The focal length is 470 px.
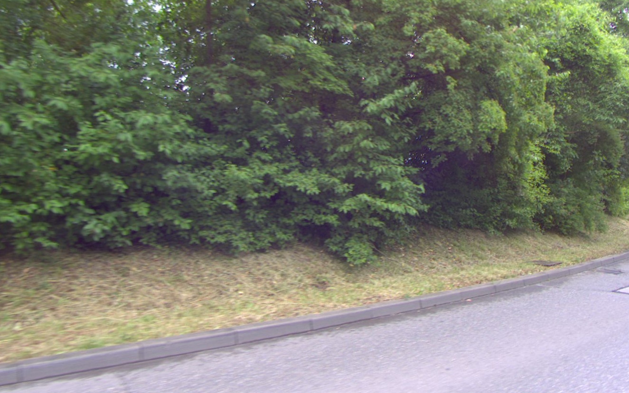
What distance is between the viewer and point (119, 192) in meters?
6.53

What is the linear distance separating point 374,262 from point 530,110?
458cm

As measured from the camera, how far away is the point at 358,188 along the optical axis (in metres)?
9.49

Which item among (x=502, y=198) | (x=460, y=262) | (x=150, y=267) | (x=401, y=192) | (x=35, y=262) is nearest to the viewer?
(x=35, y=262)

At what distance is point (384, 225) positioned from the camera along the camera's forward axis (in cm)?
943

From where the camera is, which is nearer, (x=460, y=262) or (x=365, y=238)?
(x=365, y=238)

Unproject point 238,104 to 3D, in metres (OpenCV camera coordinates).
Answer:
(-1.27, -1.47, 7.67)

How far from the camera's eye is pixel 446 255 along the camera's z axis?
10235 mm

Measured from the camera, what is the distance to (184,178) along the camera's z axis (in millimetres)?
6693

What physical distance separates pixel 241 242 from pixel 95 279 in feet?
7.42

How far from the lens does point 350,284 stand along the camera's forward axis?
7.27m

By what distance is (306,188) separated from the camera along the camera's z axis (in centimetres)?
894

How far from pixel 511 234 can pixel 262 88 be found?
8802 millimetres

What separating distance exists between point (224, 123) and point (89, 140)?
2.21 metres

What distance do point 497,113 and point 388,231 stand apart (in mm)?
2820

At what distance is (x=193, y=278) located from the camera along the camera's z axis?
21.5 ft

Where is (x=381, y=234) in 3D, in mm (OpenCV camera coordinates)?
(1294, 710, 9290)

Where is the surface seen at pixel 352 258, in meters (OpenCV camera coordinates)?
(0.62, 1.03, 8.09)

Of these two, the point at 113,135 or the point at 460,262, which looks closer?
the point at 113,135

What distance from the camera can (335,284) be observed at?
720 cm

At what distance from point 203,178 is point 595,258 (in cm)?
962

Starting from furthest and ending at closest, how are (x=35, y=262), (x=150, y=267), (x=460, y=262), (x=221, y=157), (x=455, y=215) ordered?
(x=455, y=215) → (x=460, y=262) → (x=221, y=157) → (x=150, y=267) → (x=35, y=262)
